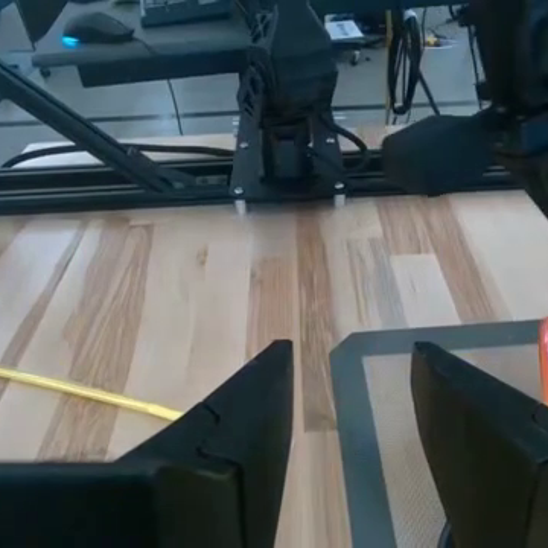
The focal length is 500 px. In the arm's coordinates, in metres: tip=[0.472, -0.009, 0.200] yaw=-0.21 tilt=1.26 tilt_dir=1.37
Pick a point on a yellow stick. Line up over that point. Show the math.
Yellow stick: pixel (64, 387)
Spot straight below the gripper: below the picture
Error right in the picture ≈ -0.195 m
Error up in the picture ≈ 0.159 m
Picture right, in the arm's axes = (cos(yaw), sin(yaw)) = (cos(-0.21), sin(-0.21)) = (0.978, -0.208)
Picture up, in the arm's axes = (-sin(yaw), cos(yaw)) = (0.208, 0.978)
Move = error right * picture right + error up * picture up = -0.195 * (0.978, -0.208) + 0.159 * (0.208, 0.978) = (-0.158, 0.196) m
New position = tip + move = (0.472, -0.009) + (-0.158, 0.196) = (0.314, 0.187) m
Length of the move = sqrt((-0.158)^2 + 0.196^2) = 0.252 m
Lined up before the move (within 0.02 m)? 0.252 >= 0.02, so no
